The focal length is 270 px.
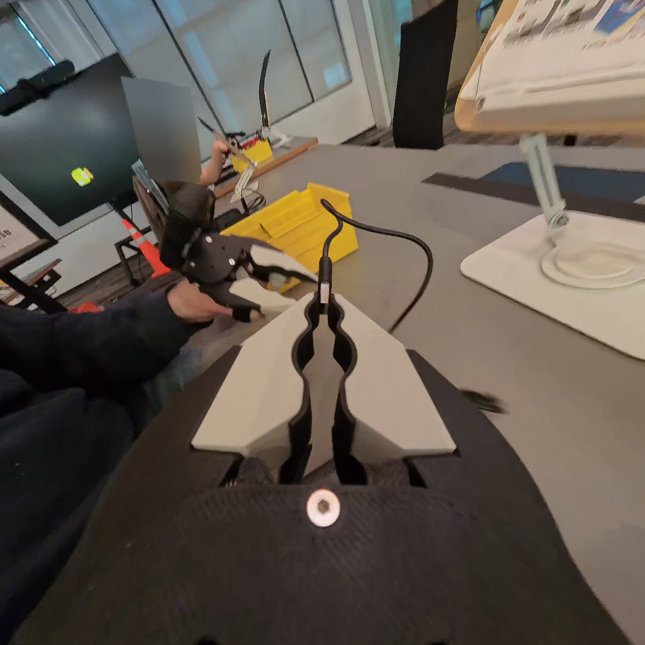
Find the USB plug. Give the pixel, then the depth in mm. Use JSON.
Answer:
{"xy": [324, 284], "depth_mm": 138}

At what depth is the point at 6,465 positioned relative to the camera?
229 millimetres

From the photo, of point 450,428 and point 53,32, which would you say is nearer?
point 450,428

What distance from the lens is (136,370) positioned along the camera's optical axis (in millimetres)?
395

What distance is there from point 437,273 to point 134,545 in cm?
40.5

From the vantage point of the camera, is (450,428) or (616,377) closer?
(450,428)

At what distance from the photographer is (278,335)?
0.332 ft

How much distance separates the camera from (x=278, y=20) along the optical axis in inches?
148.81

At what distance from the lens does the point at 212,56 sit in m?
3.765

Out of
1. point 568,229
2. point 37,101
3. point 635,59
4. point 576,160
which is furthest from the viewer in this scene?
point 37,101

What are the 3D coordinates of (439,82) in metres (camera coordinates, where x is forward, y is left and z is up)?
(0.987, -0.426, 0.874)

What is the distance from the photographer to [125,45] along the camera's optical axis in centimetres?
345.3

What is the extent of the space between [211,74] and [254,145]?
3.286 meters

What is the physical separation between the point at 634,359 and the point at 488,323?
0.353 ft

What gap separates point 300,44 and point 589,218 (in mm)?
5421

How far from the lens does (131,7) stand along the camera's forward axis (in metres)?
3.315

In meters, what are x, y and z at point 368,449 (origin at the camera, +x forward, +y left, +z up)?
(0.069, -0.012, -0.032)

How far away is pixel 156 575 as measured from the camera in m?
0.042
